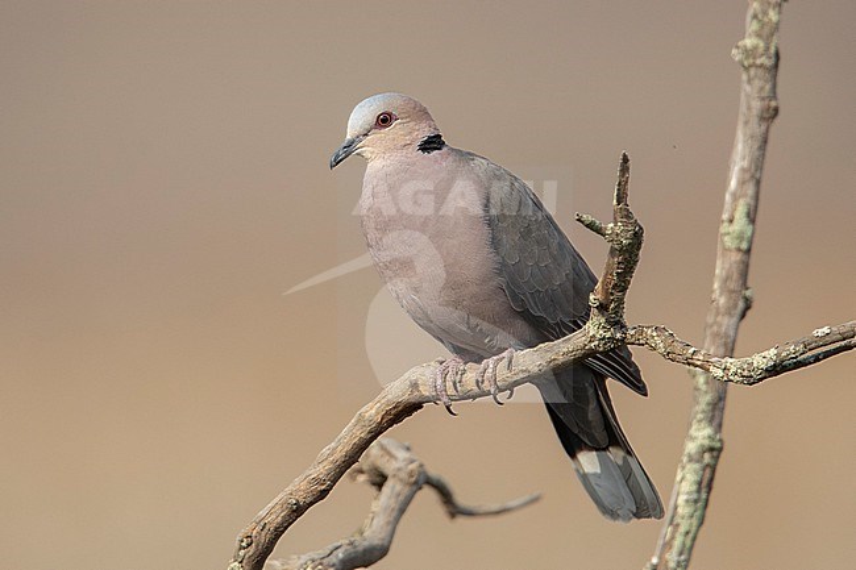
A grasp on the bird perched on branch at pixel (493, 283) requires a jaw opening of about 92 millimeters.
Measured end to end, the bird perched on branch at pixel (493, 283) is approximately 280 millimeters.
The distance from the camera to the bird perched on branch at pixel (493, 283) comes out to 929 millimeters.
